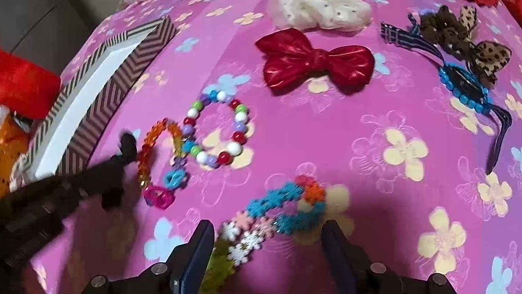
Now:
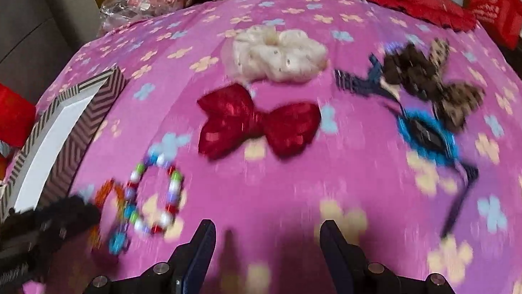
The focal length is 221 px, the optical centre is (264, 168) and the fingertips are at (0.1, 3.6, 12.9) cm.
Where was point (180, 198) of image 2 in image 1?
[248, 128]
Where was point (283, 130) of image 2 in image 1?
[345, 67]
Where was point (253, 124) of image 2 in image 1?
[317, 61]
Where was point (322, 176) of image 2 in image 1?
[383, 110]
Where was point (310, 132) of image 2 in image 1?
[368, 71]
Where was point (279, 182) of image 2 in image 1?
[345, 111]
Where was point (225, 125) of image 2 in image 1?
[288, 63]
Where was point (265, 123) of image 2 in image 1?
[328, 59]
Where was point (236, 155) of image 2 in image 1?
[301, 90]
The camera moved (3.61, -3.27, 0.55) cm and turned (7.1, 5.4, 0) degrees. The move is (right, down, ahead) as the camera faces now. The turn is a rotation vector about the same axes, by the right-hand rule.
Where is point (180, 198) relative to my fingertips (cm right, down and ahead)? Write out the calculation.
Same point in image 1: (248, 128)
Lens distortion: too large to triangulate
Depth: about 16.4 cm
Right of the camera: about -6.6 cm
Down from the camera: about 2.3 cm
Offset = (right, down, depth) - fingertips = (-6.6, 2.3, 16.4) - (0.1, 3.6, 12.9) = (-6.7, -1.3, 3.5) cm
Is that point where the fingertips would close? no
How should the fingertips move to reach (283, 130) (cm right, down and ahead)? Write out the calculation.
Same point in image 1: (345, 67)
Lens distortion: too large to triangulate
Depth: about 16.5 cm
Right of the camera = (x - centre x) * depth / focal length = (283 - 264) * 16.5 / 221 = 1.4 cm
Down from the camera = (y - centre y) * depth / focal length = (130 - 168) * 16.5 / 221 = -2.8 cm
Offset = (right, down, depth) - fingertips = (1.4, -2.8, 16.5) - (0.1, 3.6, 12.9) = (1.3, -6.4, 3.6) cm
Is that point where the fingertips would close? no
